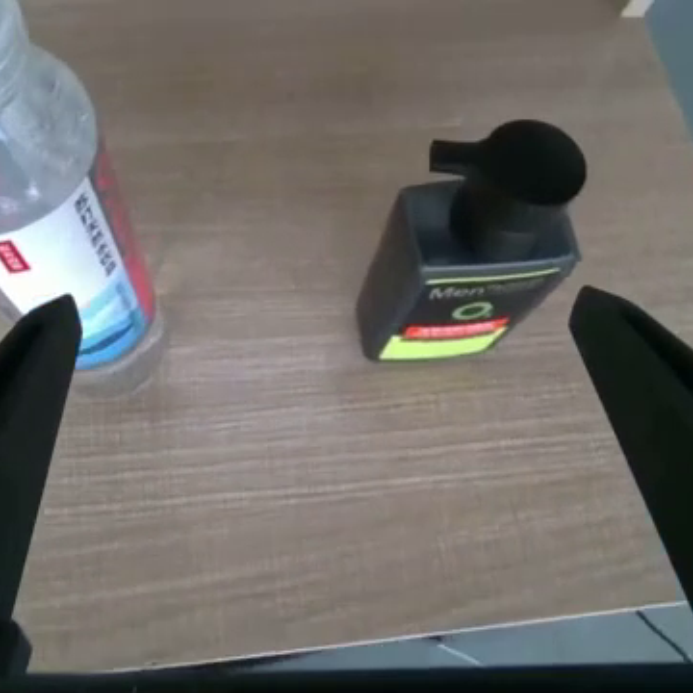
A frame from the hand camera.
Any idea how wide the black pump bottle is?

around 0.072 meters

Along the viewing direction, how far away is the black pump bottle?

around 0.240 meters

